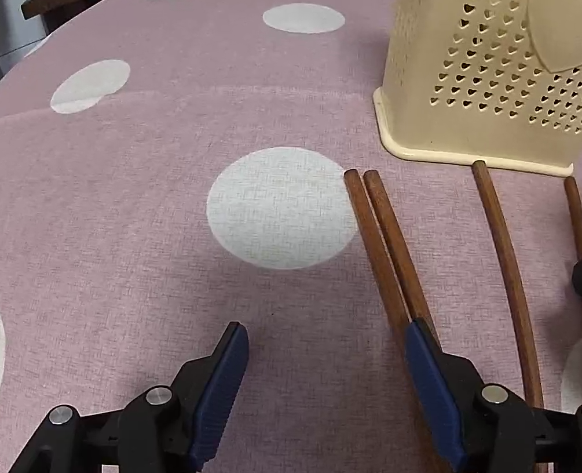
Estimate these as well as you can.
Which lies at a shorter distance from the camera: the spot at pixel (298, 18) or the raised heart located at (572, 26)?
The raised heart located at (572, 26)

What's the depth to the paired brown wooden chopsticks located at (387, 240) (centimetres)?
~14.9 cm

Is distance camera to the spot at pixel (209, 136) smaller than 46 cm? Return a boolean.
True

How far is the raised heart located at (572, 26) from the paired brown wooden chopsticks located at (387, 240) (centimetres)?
~12.8 cm

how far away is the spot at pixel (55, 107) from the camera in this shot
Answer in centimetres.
~20.9 cm

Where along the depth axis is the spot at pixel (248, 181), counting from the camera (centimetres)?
~16.8 cm

